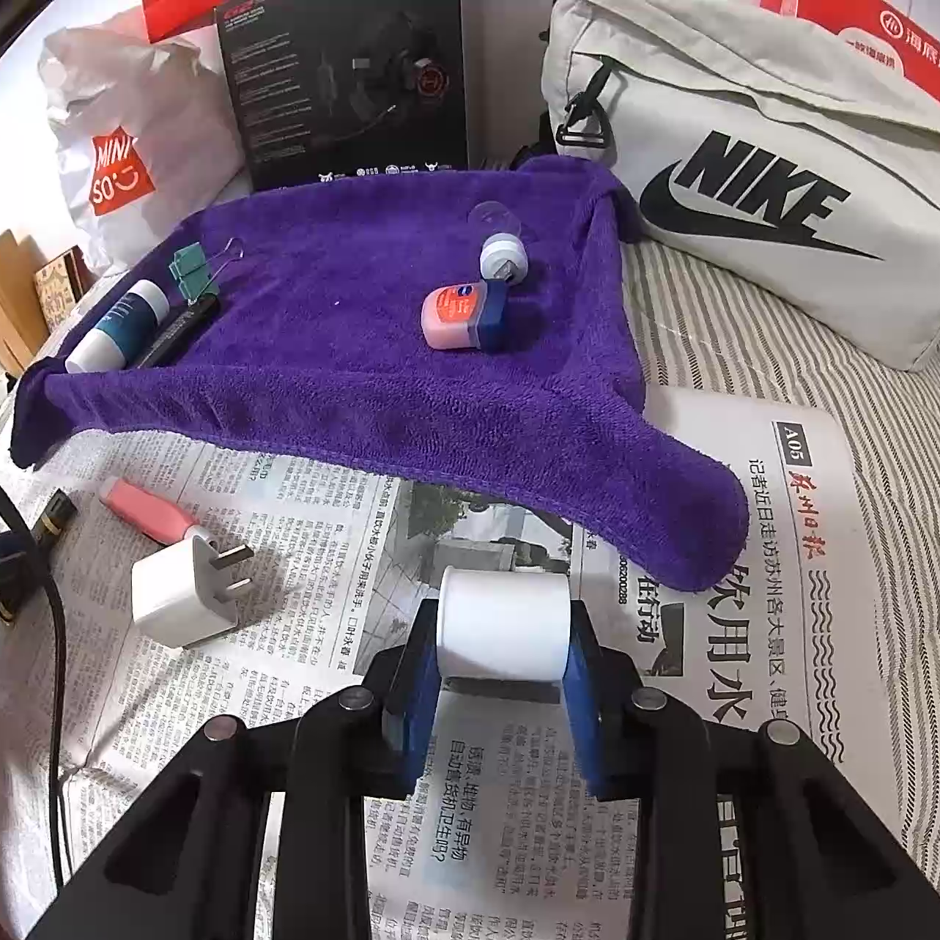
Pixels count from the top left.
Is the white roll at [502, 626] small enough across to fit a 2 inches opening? yes
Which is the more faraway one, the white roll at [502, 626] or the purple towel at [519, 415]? purple towel
